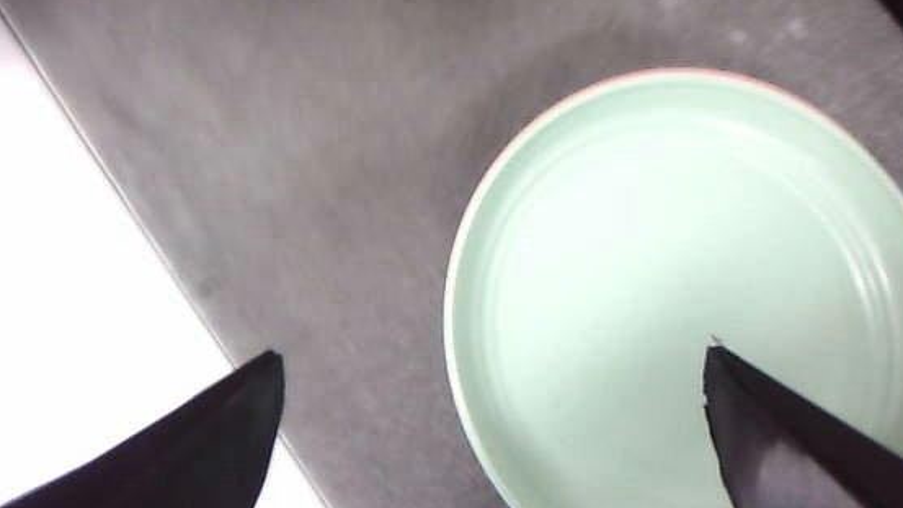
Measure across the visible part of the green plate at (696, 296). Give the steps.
True size ≈ 20.2 cm
Edge pixels: (483, 468), (894, 184)
Size in the image = √((894 - 483)² + (468 - 184)²) = 500 px
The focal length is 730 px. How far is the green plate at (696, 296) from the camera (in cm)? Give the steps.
Distance from the camera = focal length · true size / size in the image = 730 · 20.2 / 500 = 29.5 cm
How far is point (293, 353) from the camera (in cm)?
30.3
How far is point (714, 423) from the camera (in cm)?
11.7
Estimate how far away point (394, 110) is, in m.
0.332
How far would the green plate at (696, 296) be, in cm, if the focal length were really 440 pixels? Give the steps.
Distance from the camera = focal length · true size / size in the image = 440 · 20.2 / 500 = 17.8 cm
